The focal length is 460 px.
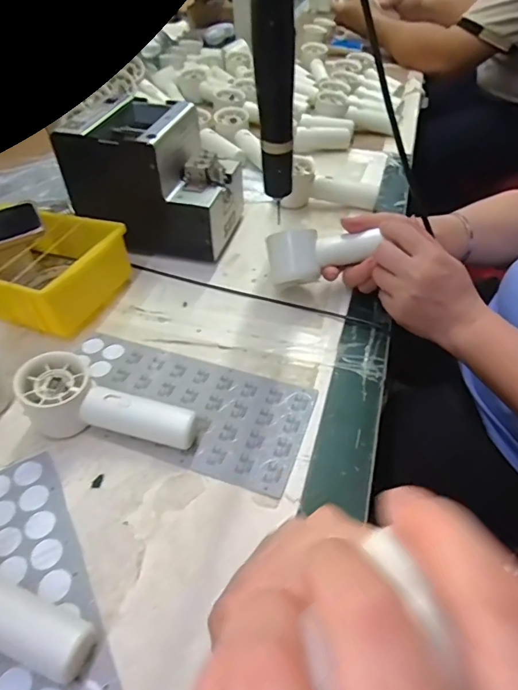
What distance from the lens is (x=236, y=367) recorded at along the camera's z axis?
1.492 feet

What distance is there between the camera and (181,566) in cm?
32.8

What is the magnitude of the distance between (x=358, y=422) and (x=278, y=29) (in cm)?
35.2

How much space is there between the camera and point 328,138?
2.528ft

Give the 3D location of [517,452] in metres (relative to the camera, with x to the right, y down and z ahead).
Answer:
(0.278, 0.116, 0.497)

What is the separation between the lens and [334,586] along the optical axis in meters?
0.092

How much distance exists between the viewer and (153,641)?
0.297 meters

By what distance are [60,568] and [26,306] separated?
0.253 meters

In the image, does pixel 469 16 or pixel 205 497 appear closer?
pixel 205 497

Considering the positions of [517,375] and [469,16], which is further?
[469,16]

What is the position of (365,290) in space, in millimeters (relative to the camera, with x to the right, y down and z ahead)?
(118, -60, 510)

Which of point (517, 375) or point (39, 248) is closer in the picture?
point (517, 375)

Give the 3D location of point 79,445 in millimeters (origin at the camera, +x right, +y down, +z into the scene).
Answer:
(-154, 86, 396)

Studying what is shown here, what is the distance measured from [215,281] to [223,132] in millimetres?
347

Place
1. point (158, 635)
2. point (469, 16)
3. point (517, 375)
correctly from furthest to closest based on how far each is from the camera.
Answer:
point (469, 16), point (517, 375), point (158, 635)

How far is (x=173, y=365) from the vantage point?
18.06 inches

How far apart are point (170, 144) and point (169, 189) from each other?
0.175 ft

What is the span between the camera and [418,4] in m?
1.157

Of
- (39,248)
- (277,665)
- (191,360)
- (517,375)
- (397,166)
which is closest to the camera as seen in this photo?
(277,665)

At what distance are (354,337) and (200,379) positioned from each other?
0.164 metres

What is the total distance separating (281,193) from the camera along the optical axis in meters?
0.522

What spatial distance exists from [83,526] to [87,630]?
8.1 centimetres

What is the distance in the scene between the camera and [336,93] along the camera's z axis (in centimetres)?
81.8
